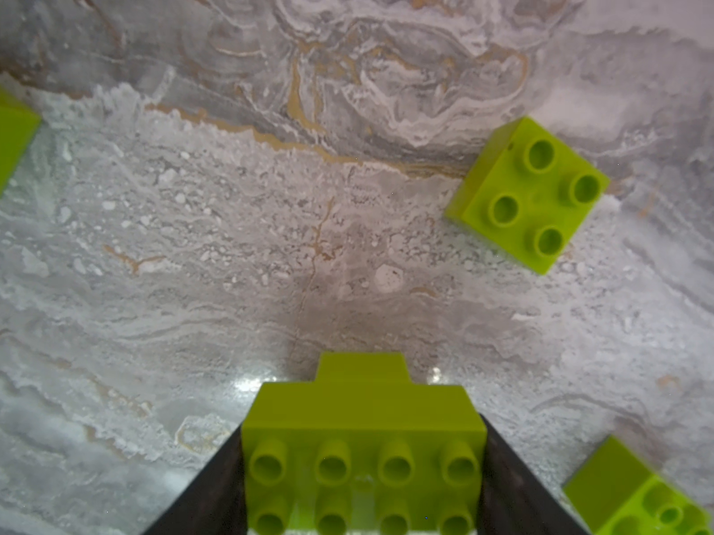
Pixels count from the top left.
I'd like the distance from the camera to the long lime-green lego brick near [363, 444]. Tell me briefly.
Estimated at 0.079 meters.
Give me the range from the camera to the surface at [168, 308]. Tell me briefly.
Around 0.111 meters.
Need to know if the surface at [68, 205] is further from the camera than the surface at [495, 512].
yes
